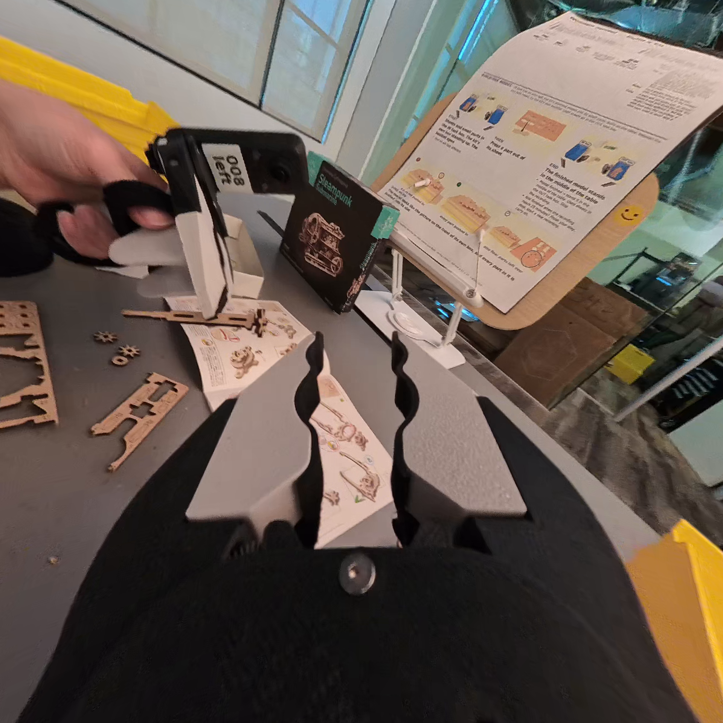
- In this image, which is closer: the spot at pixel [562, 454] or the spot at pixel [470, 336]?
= spot at pixel [562, 454]
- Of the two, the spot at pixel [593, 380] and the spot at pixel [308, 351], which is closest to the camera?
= spot at pixel [308, 351]
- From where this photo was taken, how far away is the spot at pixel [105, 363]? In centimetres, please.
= 24.2
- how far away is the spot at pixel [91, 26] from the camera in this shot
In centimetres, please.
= 176.6
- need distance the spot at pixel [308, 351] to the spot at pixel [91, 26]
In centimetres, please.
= 298.3
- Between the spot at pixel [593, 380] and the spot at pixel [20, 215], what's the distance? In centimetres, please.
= 503.1
